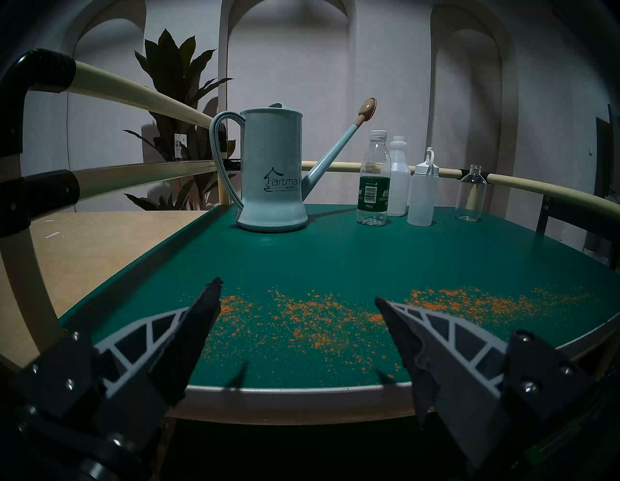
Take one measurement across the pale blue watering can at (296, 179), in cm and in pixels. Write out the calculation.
Physical span ≈ 20.1 cm
Opposite edges: (292, 109), (299, 228)
Apparent span = √((299 − 292)² + (228 − 109)²) = 119 px
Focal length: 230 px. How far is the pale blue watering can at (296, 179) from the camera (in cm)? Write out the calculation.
Distance = focal length × physical span ÷ apparent span = 230 × 20.1 ÷ 119 = 38.8 cm
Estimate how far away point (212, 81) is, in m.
1.24
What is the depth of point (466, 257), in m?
0.33
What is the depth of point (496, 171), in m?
1.74
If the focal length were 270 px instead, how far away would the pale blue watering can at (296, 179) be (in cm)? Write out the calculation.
Distance = focal length × physical span ÷ apparent span = 270 × 20.1 ÷ 119 = 45.6 cm
